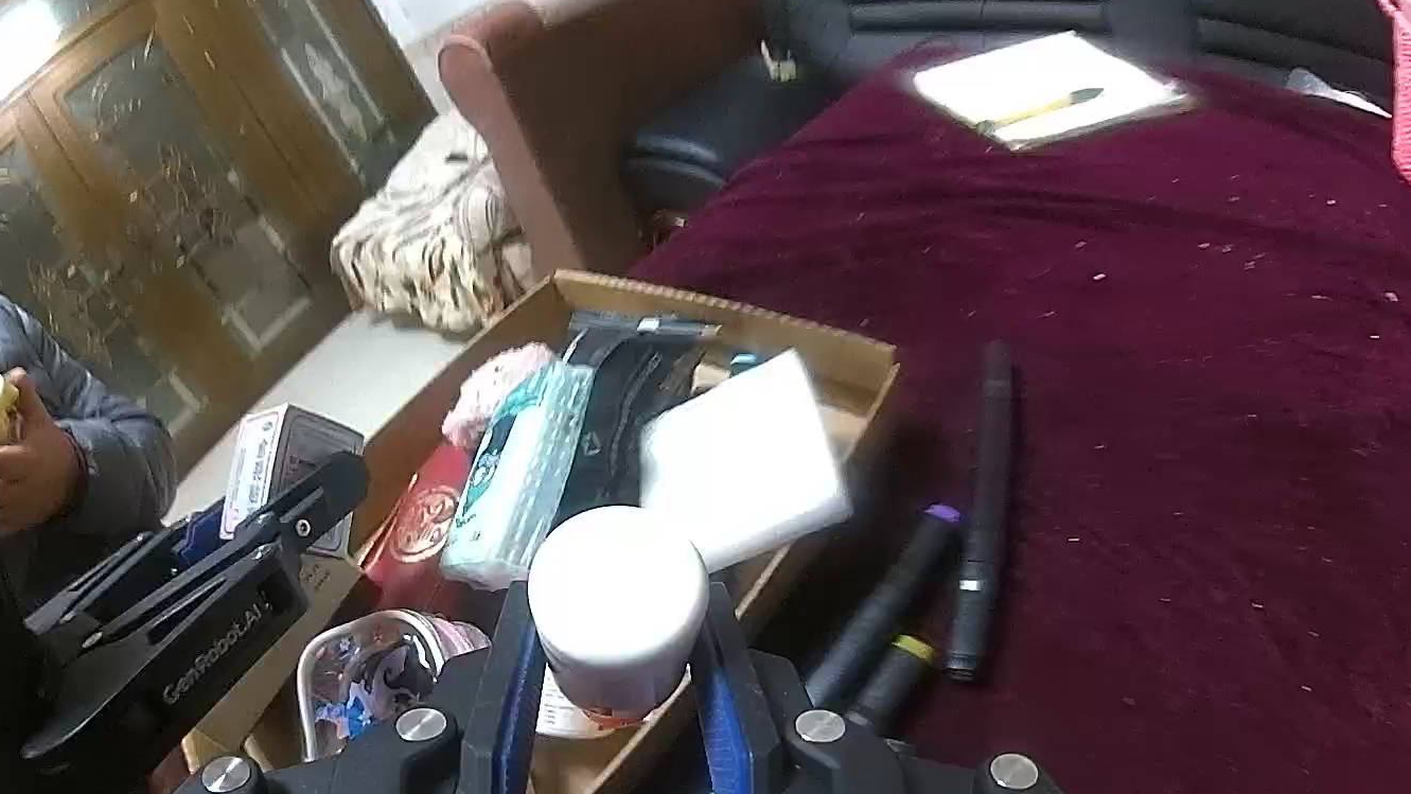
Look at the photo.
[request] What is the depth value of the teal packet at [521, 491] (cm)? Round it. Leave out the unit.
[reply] 21
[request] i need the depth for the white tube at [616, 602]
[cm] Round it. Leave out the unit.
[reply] 10
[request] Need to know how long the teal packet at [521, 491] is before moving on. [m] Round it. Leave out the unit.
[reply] 0.08
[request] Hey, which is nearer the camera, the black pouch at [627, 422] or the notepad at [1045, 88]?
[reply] black pouch
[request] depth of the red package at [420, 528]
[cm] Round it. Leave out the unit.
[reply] 26
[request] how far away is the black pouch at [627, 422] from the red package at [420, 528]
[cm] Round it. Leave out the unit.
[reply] 10
